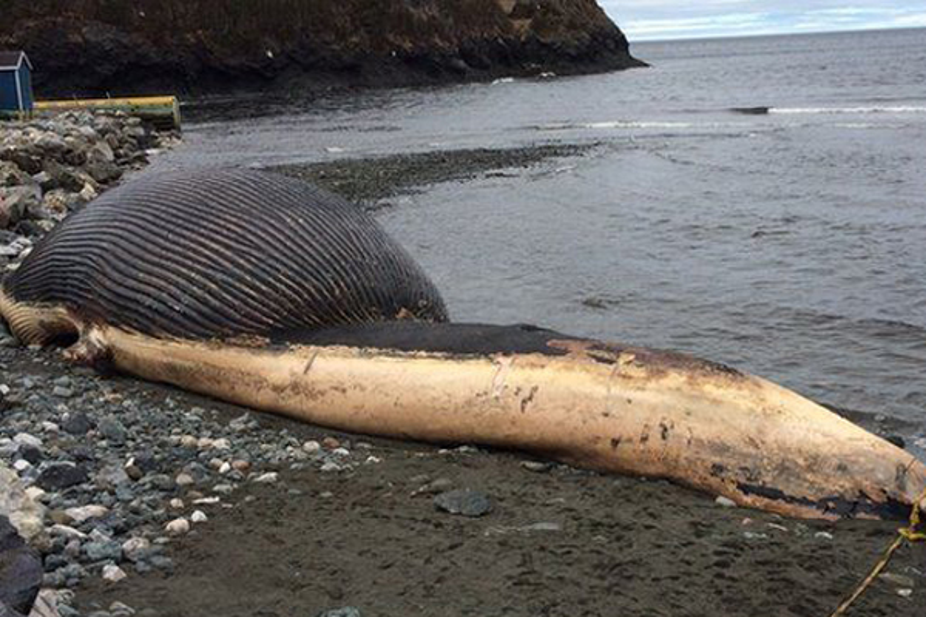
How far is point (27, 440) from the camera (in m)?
5.566
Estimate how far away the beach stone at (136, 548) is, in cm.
445.7
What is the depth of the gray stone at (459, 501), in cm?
505.9
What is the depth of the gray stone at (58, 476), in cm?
510.2
